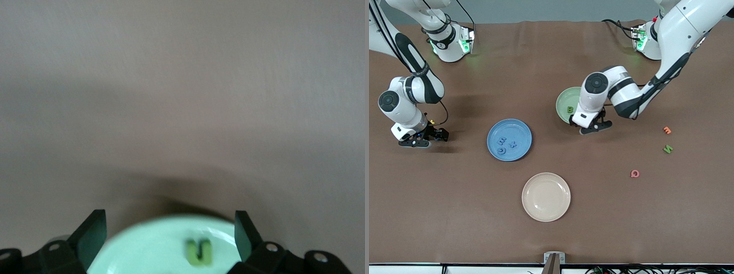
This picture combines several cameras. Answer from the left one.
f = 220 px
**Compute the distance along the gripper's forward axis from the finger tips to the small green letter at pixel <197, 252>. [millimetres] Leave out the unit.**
39

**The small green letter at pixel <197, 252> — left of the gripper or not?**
nope

